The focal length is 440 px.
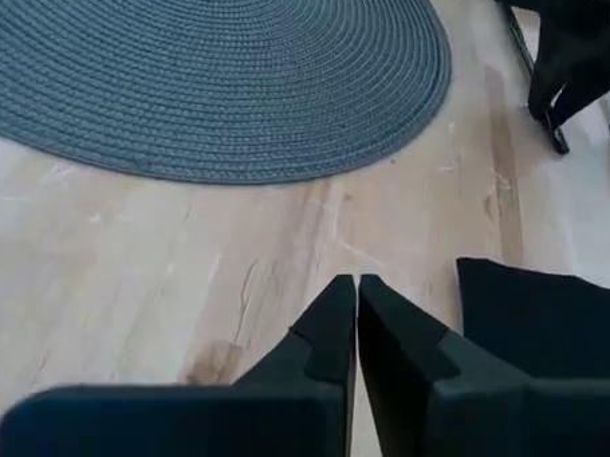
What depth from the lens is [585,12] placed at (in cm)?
24.9

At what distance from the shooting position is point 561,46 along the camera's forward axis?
262mm

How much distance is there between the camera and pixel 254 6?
0.278 metres

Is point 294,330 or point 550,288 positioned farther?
point 550,288

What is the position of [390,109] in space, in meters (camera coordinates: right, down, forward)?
(0.051, -0.071, 0.260)

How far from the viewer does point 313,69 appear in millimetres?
259

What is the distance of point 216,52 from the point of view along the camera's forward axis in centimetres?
24.2

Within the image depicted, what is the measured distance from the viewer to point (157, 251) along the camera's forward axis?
0.545 ft

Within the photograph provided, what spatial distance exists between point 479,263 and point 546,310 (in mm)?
38

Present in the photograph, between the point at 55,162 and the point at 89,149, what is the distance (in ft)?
0.046

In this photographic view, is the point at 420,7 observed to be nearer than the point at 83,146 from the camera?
No

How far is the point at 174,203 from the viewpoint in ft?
0.592

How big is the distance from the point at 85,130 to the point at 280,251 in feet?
0.324

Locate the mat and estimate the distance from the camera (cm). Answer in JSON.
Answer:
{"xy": [183, 78], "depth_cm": 22.3}

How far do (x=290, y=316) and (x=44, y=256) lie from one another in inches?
3.54

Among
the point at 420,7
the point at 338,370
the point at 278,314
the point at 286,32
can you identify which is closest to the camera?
the point at 338,370

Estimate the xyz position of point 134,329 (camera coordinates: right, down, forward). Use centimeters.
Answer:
(-5.8, 3.4, 14.8)

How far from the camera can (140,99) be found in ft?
0.676
